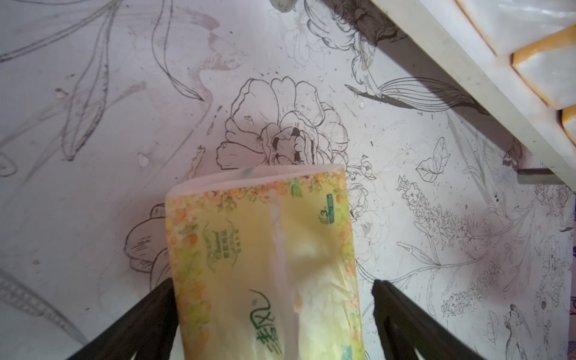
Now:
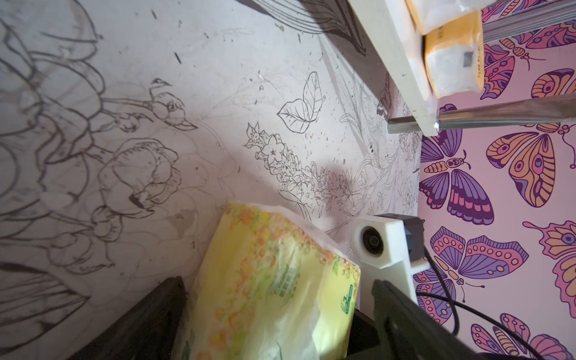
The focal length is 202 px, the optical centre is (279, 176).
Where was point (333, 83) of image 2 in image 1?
[456, 143]
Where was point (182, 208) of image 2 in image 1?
[367, 221]
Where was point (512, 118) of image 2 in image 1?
out of view
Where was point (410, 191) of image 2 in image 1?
[557, 253]
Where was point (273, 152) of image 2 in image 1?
[412, 194]
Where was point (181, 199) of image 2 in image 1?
[367, 216]
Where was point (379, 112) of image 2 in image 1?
[506, 162]
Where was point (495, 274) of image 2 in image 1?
out of view
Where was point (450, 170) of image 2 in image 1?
out of view
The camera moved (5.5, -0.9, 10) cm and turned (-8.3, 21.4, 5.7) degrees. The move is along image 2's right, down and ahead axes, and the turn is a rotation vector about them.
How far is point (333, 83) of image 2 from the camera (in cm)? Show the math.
Match in image 1: (456, 143)
Lens distortion: small, but non-square pixels can throw off triangulation
Estimated depth ≈ 19.7 cm
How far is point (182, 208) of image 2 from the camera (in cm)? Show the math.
Match in image 1: (367, 221)
Lens distortion: small
Corrected for the turn = (367, 221) rotated by (8.3, -21.4, -5.7) degrees = (288, 184)
Disparity in x = 288 − 182 = 106 px
Pixels from centre = 288 − 279 = 9 px
Depth = (focal length × move right − pixels from centre × move ahead) / disparity = (202 × 5.5 − 9 × 10) / 106 = (1111 − 90) / 106 = 1021 / 106 = 9.6 cm
